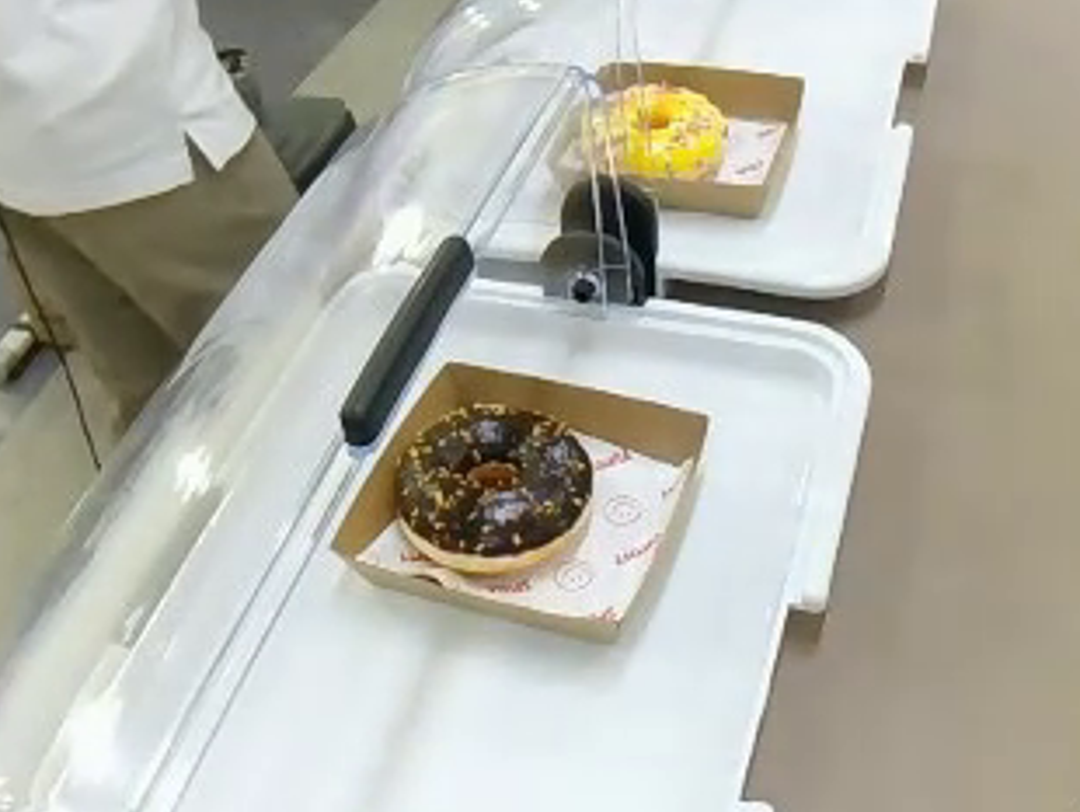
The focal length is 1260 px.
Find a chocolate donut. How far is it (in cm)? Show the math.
Position in the image: (496, 482)
Edge pixels: (398, 487), (590, 487)
Apparent size = 590 - 398 = 192 px
Actual size ≈ 8.8 cm
Depth = focal length · actual size / apparent size = 1260 · 8.8 / 192 = 57.8 cm
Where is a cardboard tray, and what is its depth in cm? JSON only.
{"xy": [635, 423], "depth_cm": 61.3}
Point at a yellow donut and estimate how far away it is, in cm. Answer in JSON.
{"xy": [667, 127], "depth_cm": 78.1}
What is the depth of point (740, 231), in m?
0.726
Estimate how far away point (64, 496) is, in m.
1.851
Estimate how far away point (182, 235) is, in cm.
103.9
